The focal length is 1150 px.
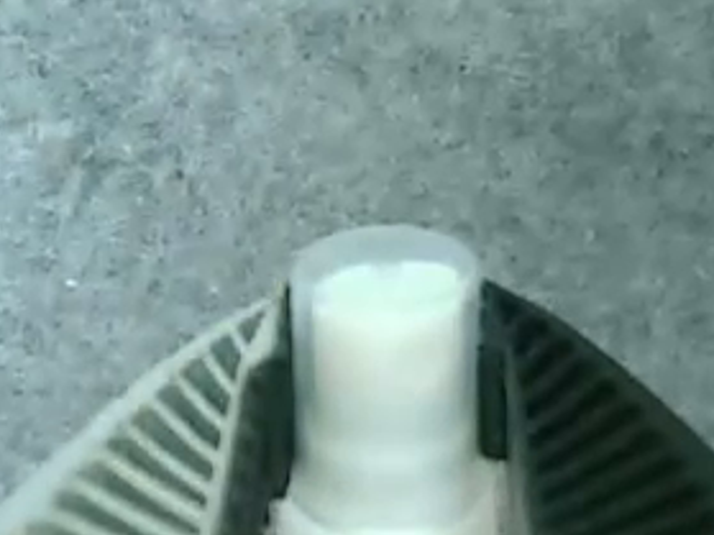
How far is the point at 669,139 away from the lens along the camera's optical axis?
7.70 inches

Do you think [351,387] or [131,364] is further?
[131,364]

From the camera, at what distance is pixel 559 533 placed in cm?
9.6

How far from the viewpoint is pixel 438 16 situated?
0.619 feet

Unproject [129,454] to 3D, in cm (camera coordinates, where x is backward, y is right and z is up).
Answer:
(-10.9, -2.1, -1.7)

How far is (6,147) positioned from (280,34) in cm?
5.1

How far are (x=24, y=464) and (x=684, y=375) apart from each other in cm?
12.3

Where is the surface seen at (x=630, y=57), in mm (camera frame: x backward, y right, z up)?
(-190, 46, 35)

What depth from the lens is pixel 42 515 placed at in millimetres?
102

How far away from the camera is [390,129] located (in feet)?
0.647

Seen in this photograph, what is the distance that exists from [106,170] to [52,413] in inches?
1.87

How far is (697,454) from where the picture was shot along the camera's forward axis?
0.102 metres

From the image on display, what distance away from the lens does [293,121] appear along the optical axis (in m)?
0.198

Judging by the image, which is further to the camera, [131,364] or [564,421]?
[131,364]

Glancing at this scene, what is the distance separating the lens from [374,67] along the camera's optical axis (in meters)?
0.193

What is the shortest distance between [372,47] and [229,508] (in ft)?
0.349

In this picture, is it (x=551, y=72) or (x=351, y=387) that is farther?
(x=551, y=72)

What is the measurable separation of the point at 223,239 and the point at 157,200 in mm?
13

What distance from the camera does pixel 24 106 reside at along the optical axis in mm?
199

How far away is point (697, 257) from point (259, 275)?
3.09 inches

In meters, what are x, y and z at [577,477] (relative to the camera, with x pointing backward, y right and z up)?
(-0.102, 0.020, -0.019)
